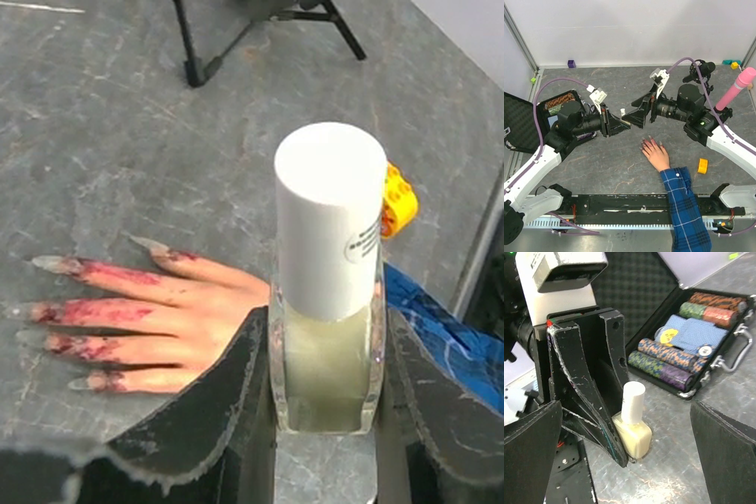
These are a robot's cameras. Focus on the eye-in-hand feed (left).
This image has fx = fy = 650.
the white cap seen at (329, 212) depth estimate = 8.6cm
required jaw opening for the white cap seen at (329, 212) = 1.4cm
